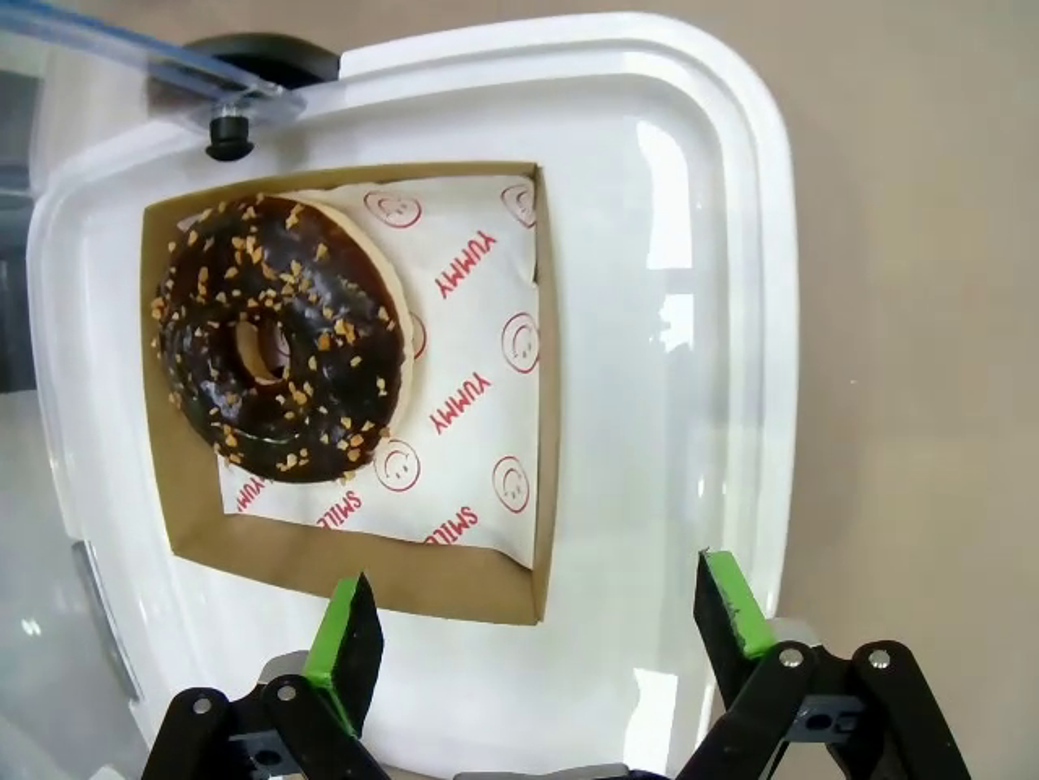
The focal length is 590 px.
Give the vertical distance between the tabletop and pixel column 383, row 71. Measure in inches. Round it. 1
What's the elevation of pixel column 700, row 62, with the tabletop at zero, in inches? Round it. 1
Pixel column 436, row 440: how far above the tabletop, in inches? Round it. 0
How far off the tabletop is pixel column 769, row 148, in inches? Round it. 1
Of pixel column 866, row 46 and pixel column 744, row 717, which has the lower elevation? pixel column 866, row 46
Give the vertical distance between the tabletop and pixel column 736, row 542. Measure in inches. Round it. 1
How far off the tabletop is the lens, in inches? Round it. 7
